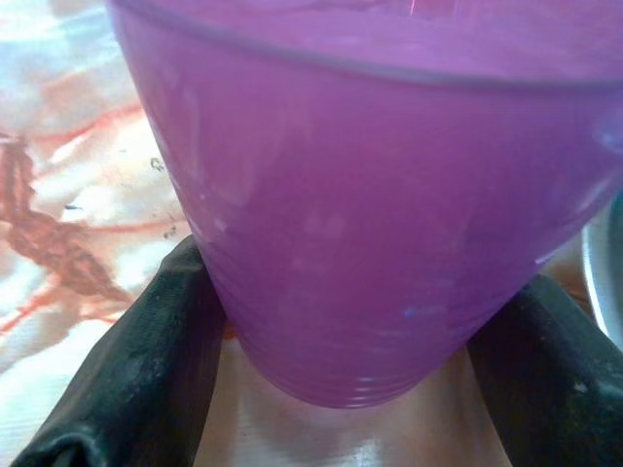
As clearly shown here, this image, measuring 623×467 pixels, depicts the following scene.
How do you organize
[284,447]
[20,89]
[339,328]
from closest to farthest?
1. [339,328]
2. [284,447]
3. [20,89]

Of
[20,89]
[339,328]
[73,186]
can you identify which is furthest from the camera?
[20,89]

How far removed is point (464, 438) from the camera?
0.287 ft

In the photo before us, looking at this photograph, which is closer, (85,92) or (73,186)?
(73,186)

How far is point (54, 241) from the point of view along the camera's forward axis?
0.398 ft

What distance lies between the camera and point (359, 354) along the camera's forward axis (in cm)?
6.5

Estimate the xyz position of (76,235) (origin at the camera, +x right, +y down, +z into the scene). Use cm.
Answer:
(-7.3, 0.2, 12.3)

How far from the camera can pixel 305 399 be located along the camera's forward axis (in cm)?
9.0

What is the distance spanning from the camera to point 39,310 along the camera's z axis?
0.106 meters

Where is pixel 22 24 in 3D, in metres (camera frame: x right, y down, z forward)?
(-0.158, -0.113, 0.218)

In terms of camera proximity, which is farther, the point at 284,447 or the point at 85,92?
the point at 85,92

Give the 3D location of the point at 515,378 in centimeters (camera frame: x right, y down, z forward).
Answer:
(3.5, 2.6, 6.7)

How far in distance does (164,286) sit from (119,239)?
0.064 m

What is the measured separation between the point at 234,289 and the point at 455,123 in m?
0.069

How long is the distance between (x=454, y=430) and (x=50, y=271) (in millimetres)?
115

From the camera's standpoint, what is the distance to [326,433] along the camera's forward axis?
0.287 feet

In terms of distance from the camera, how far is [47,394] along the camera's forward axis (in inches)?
3.64

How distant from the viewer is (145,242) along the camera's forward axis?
0.122 meters

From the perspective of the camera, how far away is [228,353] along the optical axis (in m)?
0.098

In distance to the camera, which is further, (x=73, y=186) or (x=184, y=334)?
(x=73, y=186)

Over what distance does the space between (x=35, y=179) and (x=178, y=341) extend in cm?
11.5
